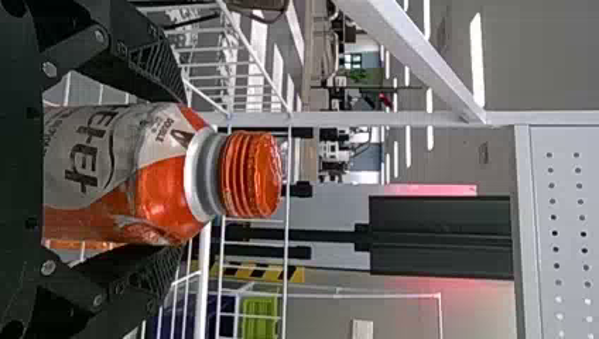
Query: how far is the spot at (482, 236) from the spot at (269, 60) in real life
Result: I'd say 343.6 centimeters.
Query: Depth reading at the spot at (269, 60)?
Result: About 396.7 centimeters from the camera.
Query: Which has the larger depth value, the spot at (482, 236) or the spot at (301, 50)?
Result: The more distant is the spot at (301, 50).
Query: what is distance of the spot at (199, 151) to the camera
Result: Estimated at 12.4 centimeters.
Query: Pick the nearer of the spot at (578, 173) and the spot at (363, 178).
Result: The spot at (578, 173) is nearer the lens.
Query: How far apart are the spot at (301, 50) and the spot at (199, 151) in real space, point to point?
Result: 671.9 centimeters
